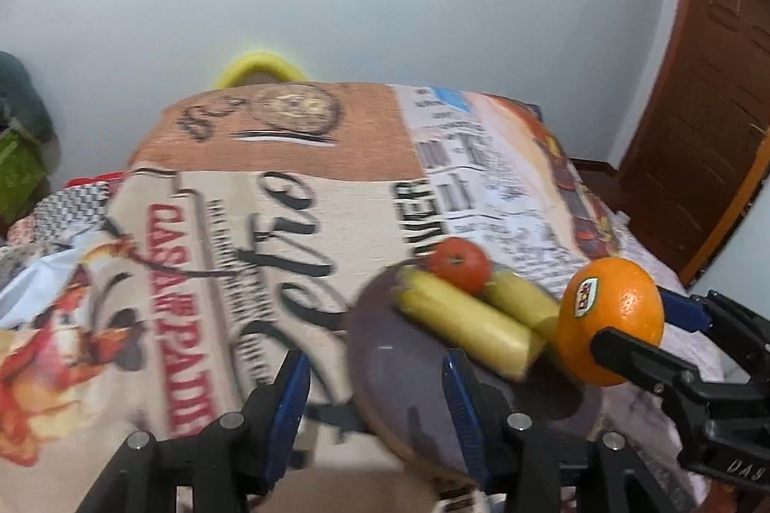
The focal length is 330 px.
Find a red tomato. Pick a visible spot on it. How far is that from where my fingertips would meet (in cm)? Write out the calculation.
Where the fingertips would meet: pixel (378, 359), depth: about 13.1 cm
Red tomato: pixel (457, 260), depth: about 23.8 cm
Forward = object depth - fingertip depth = 23.8 - 13.1 = 10.7 cm
Right of the fingertips: about 5.7 cm
Down from the fingertips: about -4.5 cm
Distance = sqrt(forward^2 + right^2 + down^2) = sqrt(10.7^2 + 5.7^2 + (-4.5)^2) = 12.9 cm
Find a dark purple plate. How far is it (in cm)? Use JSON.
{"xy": [394, 359], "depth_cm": 21.2}
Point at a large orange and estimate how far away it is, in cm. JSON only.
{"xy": [612, 291], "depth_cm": 12.6}
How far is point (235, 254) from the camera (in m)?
0.270
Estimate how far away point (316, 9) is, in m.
0.839
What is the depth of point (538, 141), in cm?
43.4
